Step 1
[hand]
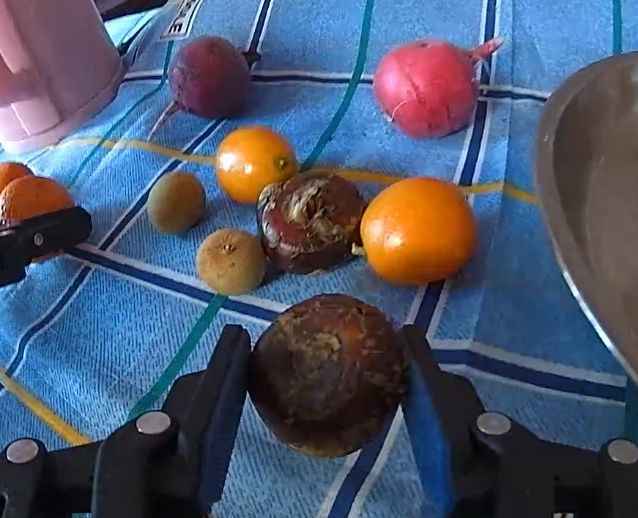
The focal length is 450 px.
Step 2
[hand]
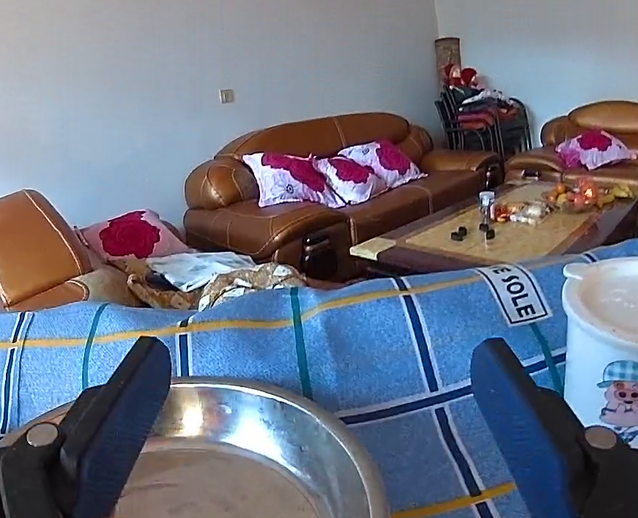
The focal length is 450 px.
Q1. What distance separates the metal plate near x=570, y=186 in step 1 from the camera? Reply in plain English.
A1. From the look of it, the metal plate near x=570, y=186 in step 1 is 151 millimetres from the camera.

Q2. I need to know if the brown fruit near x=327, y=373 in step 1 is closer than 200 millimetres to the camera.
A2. yes

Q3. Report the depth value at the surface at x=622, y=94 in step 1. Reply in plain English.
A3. The surface at x=622, y=94 in step 1 appears at a camera distance of 172 millimetres.

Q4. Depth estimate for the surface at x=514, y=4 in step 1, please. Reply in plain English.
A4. The depth at the surface at x=514, y=4 in step 1 is 215 millimetres.

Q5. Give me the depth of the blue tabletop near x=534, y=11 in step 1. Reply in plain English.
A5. The range from the camera to the blue tabletop near x=534, y=11 in step 1 is 211 millimetres.

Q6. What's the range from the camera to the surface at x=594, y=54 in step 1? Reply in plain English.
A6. Seen from the camera, the surface at x=594, y=54 in step 1 lies at a depth of 198 millimetres.

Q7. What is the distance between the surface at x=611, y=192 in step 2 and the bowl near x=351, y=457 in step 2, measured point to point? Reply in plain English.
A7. Between the surface at x=611, y=192 in step 2 and the bowl near x=351, y=457 in step 2, the distance is 2084 millimetres.

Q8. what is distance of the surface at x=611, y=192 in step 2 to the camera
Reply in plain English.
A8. The estimated depth of the surface at x=611, y=192 in step 2 from the camera is 1750 millimetres.

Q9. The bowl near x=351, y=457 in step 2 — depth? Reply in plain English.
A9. Seen from the camera, the bowl near x=351, y=457 in step 2 lies at a depth of 196 millimetres.

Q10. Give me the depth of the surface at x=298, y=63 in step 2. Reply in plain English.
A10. From the lens, the surface at x=298, y=63 in step 2 is about 3060 millimetres away.

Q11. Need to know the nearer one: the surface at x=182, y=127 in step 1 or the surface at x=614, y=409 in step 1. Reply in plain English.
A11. Between the surface at x=182, y=127 in step 1 and the surface at x=614, y=409 in step 1, the one that comes first in depth is the surface at x=614, y=409 in step 1.

